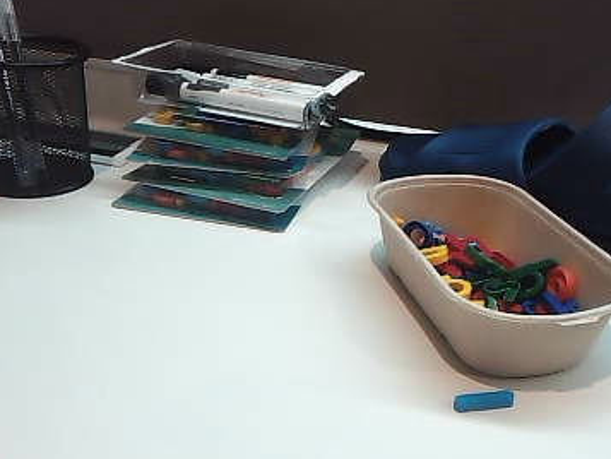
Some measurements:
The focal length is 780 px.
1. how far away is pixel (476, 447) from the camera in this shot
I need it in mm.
The camera is 358mm from pixel (476, 447).
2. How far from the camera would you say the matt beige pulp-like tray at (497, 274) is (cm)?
Its depth is about 47.8cm.
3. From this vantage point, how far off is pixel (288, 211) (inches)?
Estimated at 23.1in.
